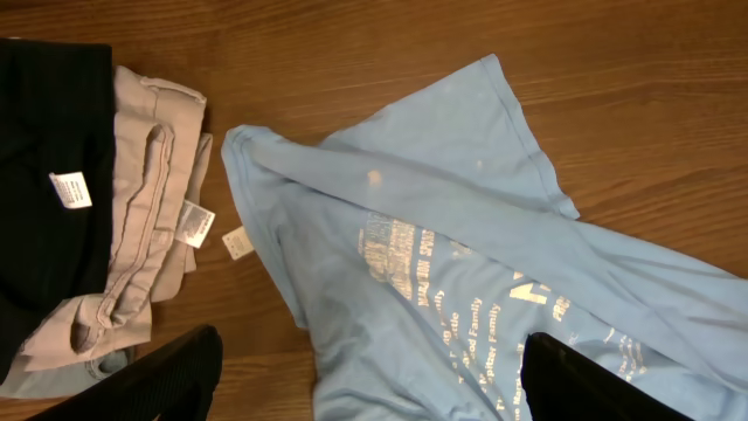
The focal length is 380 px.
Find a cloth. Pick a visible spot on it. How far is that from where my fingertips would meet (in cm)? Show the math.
Where the fingertips would meet: pixel (371, 345), depth: about 9.5 cm
Cloth: pixel (102, 319), depth: about 28.8 cm
Ahead = object depth - fingertip depth = 28.8 - 9.5 = 19.3 cm
Right of the fingertips: about -20.8 cm
Down from the fingertips: about 4.9 cm
Distance = sqrt(ahead^2 + right^2 + down^2) = sqrt(19.3^2 + (-20.8)^2 + 4.9^2) = 28.8 cm
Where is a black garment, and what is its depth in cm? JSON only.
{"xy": [55, 75], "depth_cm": 29.1}
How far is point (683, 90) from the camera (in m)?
0.416
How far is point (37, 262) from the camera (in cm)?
27.6
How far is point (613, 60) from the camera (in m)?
0.413
